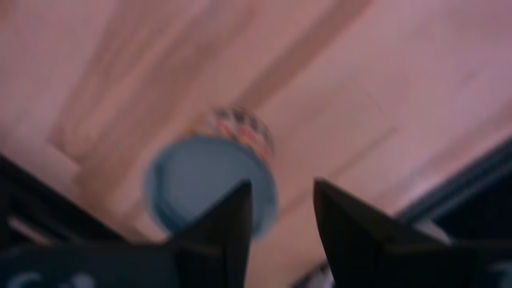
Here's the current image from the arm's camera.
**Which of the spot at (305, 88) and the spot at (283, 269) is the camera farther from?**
The spot at (283, 269)

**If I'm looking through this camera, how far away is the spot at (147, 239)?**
20.1 centimeters

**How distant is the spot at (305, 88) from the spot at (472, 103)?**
11.1 centimeters

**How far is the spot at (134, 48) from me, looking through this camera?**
15.0 centimeters

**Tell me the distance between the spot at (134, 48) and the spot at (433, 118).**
19.4 centimeters

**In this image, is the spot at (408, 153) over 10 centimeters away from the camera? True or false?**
True

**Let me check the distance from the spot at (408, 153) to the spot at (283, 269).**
13.4 centimeters

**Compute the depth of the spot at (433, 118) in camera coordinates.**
17.0 centimeters

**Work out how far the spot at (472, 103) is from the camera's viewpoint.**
16.7 centimeters

